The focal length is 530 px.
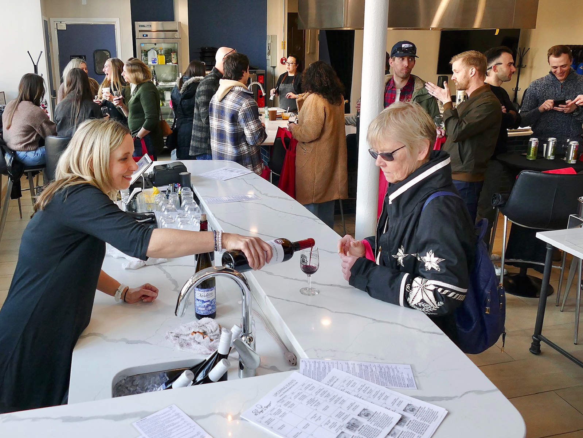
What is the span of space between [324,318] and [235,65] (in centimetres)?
287

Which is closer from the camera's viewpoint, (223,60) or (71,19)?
(223,60)

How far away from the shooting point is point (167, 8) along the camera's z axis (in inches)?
406

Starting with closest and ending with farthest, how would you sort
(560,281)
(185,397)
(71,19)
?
(185,397) < (560,281) < (71,19)

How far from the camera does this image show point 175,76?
1001cm

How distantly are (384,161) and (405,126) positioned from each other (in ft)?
0.45

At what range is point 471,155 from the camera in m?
3.88

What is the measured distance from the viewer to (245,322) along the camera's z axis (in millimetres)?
1675

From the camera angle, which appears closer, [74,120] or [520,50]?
[74,120]

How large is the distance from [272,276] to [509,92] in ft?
34.3

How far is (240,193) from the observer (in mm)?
3189

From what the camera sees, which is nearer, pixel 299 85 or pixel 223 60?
pixel 223 60

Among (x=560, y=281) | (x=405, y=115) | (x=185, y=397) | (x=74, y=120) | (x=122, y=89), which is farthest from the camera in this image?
(x=122, y=89)

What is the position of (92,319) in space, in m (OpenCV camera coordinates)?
(-0.73, 0.37, 1.98)

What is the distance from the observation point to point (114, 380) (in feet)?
5.37

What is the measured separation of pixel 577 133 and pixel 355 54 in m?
5.64

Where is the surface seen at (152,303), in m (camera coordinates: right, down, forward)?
(-0.55, 0.33, 2.12)

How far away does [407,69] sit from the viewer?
483 cm

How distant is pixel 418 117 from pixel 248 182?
1.86 meters

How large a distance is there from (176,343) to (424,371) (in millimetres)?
832

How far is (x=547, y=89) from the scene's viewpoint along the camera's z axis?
15.1 ft

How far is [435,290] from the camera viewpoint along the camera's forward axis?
165cm

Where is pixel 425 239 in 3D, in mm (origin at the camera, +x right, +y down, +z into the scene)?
(427, 67, 1675)
